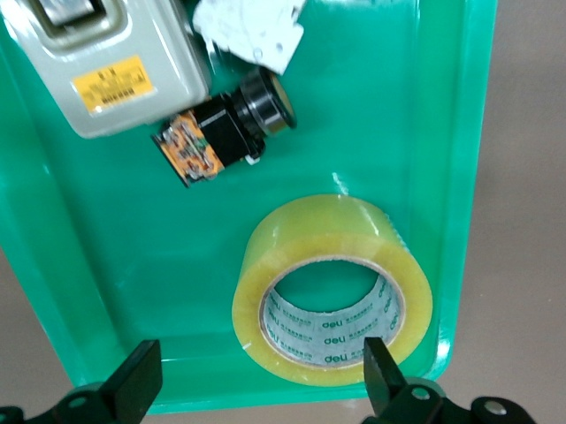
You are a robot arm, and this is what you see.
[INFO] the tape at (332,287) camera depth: 0.240m
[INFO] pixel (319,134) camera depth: 0.194m
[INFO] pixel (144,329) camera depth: 0.254m
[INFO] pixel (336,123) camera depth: 0.191m
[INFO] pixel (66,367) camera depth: 0.228m
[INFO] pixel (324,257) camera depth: 0.173m
